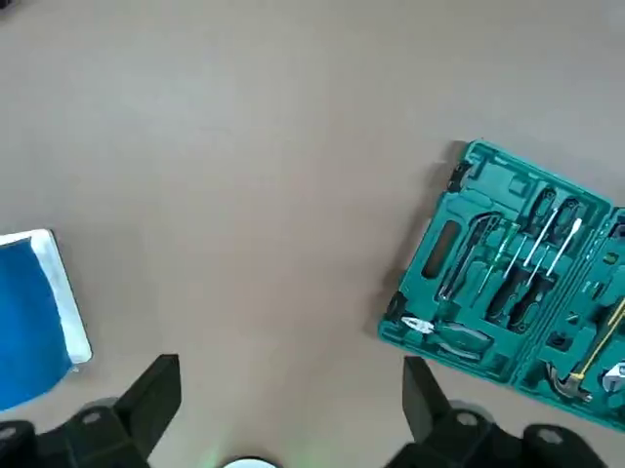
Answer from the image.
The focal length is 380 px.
From this vantage point, how far off is the surface at (95, 285), in centimetres? Tell me briefly.
Answer:
It's 64.1 centimetres away.
Is the surface at (313, 374) out past 100 centimetres from the camera? Reply YES or NO.
Answer:
NO
Please determine whether the surface at (449, 452) is closer to the camera than the surface at (228, 336). Reply YES or NO.
Answer:
YES
How much farther than the surface at (127, 399) is the surface at (274, 253) from the camera, in centimetres? Tell me briefly.
Answer:
That's about 52.7 centimetres.
Need depth of the surface at (499, 301) from the camera. Use centimetres. Tell me briefly.
Answer:
Roughly 62.9 centimetres from the viewpoint.
I want to know how far the surface at (228, 336) is from the surface at (499, 301). Use centimetres. Tell me briefly.
Answer:
Around 46.7 centimetres.
Determine the distance from the surface at (313, 374) to the surface at (95, 285). Use centimetres. Tell me briefly.
Answer:
About 41.1 centimetres.
